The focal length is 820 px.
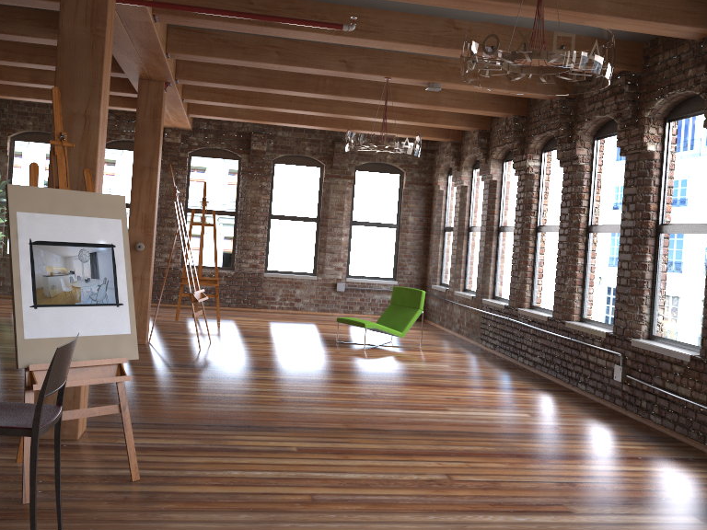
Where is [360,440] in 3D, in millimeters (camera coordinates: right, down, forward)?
(50, 1231, 5761)

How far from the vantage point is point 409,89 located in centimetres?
999

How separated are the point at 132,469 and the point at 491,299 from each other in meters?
7.76

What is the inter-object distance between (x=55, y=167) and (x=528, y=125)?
6.49 metres

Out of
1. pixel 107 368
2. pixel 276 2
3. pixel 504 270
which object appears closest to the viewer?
pixel 107 368

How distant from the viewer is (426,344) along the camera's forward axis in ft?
37.6

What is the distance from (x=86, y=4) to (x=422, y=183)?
1022 cm

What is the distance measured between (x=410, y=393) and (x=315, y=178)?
783 centimetres

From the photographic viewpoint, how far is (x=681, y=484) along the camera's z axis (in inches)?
202

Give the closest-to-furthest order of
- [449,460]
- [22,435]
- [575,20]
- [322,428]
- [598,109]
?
1. [22,435]
2. [575,20]
3. [449,460]
4. [322,428]
5. [598,109]

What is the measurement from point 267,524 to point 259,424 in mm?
2059

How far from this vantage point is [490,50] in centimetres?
400

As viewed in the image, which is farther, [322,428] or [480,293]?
[480,293]

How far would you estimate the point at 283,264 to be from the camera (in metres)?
14.8

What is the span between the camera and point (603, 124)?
848cm

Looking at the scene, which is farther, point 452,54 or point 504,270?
point 504,270

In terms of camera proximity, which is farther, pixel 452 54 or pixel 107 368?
pixel 452 54

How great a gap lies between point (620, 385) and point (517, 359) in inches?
105

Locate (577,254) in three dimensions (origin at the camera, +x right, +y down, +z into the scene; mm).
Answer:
(2426, -114, 8739)

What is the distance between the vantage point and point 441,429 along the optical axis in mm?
6265

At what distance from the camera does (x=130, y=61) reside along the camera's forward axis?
8503 mm

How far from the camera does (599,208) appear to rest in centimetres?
855

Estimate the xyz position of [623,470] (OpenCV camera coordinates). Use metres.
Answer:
(1.80, 1.37, 5.39)
